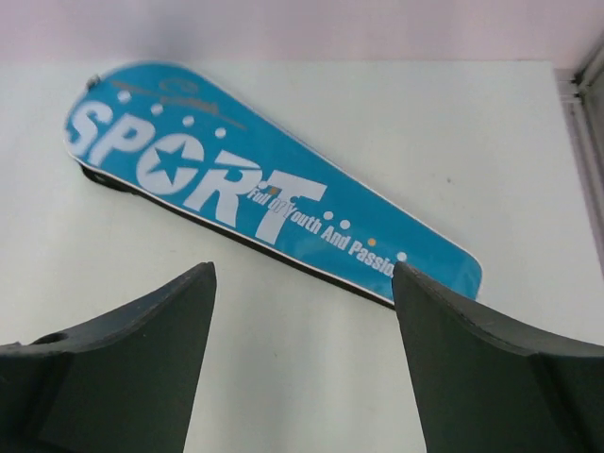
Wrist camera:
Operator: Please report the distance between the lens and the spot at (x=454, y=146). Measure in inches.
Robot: 20.6 in
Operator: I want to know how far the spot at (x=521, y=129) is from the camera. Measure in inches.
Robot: 20.6 in
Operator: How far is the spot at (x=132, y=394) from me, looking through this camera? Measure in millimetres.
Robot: 80 mm
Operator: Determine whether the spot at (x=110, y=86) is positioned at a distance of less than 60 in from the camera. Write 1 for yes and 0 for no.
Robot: 1
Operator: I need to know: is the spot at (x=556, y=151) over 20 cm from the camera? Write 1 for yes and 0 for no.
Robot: 1
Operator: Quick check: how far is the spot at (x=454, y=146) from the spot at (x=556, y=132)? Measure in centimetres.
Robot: 14.4 cm
